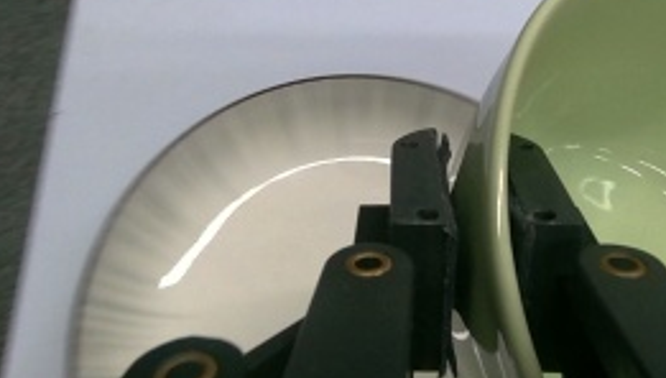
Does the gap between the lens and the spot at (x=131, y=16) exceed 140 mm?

Yes

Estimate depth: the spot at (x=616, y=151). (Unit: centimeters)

13.7 cm

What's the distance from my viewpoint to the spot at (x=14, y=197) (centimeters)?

90.7 cm

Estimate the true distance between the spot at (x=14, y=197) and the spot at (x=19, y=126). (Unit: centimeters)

13.2 cm

